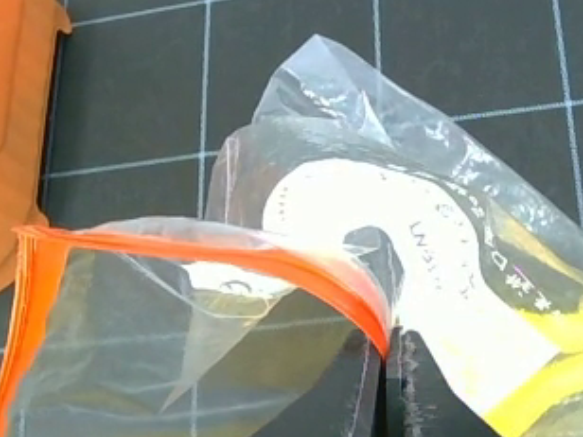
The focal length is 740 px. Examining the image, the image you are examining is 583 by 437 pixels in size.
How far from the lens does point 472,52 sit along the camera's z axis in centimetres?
41.8

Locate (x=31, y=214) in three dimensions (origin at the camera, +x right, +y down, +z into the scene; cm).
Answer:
(-14.8, -0.1, 45.3)

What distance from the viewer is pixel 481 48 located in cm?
41.7

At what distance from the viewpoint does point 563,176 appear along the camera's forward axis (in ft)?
1.234

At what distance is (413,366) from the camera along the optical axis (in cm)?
11.9

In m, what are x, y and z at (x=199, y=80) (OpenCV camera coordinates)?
(-0.054, -0.084, 0.471)

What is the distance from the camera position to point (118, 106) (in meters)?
0.484

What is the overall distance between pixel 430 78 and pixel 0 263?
26.5cm

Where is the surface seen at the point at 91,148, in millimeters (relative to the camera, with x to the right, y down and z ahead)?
(-121, -42, 480)

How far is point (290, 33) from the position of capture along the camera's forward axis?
0.462 metres

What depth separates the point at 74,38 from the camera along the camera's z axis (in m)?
0.515

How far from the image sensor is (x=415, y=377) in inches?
4.49

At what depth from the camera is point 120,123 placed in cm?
48.0
